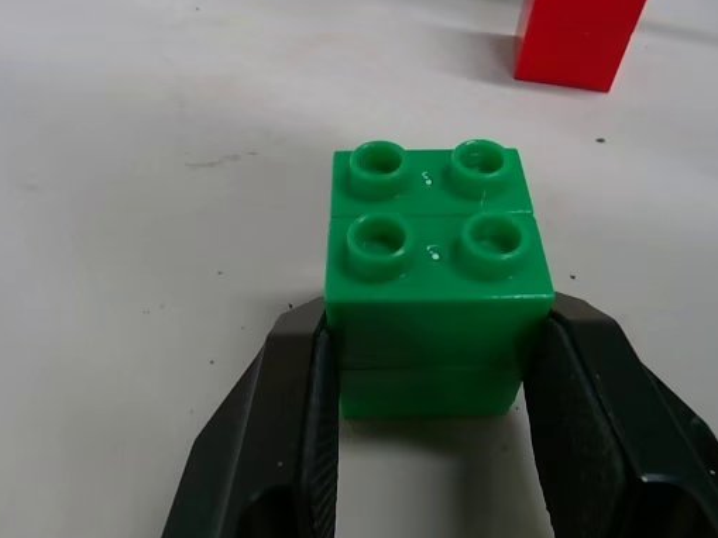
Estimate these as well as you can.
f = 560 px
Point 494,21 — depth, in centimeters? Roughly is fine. About 21 cm.
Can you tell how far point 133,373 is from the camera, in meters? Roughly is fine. About 0.10 m.
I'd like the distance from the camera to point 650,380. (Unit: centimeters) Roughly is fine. About 7 cm.
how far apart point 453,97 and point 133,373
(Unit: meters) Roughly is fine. About 0.12 m.
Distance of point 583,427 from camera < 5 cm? No.
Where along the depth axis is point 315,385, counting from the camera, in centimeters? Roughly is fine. About 7 cm.
